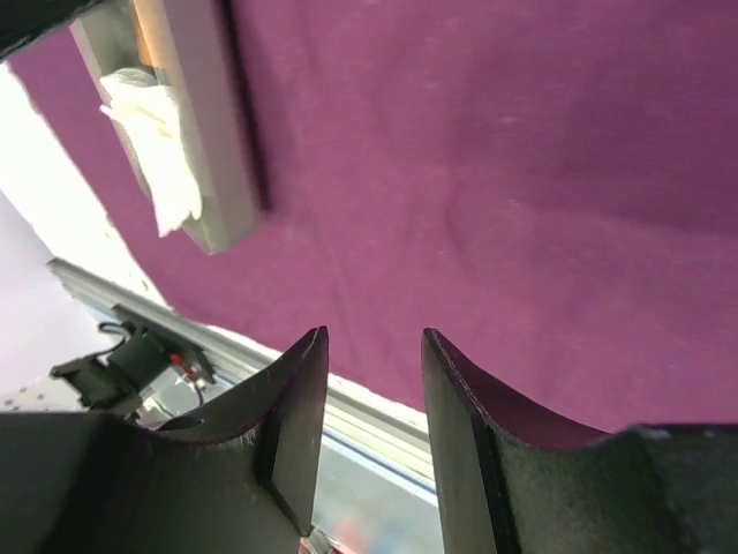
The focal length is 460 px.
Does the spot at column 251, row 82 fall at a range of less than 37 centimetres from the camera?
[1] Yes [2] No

1

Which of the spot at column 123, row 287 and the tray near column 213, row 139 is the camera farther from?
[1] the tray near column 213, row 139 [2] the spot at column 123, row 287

2

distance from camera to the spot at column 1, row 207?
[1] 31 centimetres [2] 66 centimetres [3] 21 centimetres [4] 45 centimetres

2

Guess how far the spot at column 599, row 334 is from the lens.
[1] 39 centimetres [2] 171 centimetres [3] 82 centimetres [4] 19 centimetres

4

